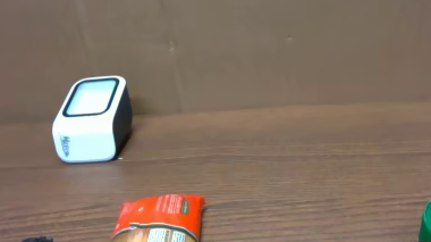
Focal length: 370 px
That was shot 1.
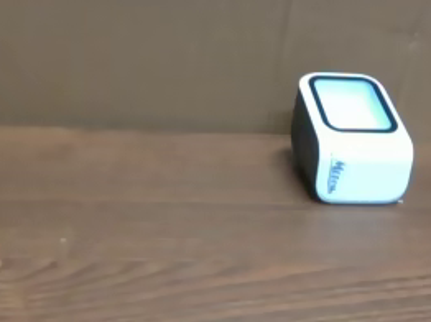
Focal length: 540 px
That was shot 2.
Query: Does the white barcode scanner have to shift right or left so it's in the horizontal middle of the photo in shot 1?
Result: right
